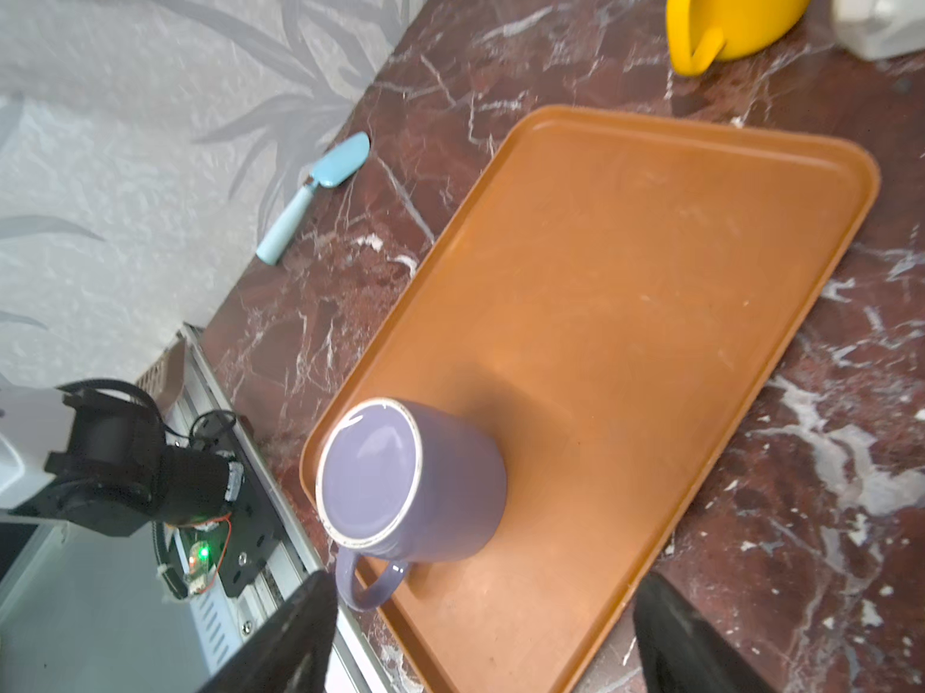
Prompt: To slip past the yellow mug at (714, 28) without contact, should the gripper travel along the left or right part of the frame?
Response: left

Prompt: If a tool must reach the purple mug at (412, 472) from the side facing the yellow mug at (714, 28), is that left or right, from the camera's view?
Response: right

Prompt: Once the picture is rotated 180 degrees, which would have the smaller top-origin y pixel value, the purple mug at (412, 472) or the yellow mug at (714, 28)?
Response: the purple mug

